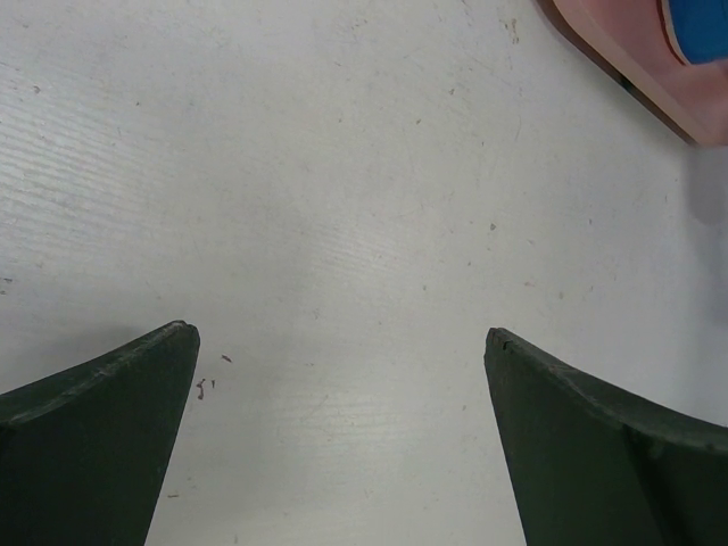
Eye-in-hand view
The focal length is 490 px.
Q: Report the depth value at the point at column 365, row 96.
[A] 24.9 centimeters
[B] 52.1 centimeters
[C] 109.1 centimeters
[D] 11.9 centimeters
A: A
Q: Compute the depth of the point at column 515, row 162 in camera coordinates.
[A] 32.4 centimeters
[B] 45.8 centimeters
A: A
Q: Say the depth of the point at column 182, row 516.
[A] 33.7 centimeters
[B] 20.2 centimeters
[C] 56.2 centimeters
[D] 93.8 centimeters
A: B
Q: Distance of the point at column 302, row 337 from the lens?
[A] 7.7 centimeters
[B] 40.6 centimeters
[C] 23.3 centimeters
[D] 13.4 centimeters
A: C
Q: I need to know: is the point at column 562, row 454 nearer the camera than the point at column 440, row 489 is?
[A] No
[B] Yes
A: B
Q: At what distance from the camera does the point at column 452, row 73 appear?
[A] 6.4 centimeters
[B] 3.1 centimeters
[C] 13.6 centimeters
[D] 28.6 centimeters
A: D
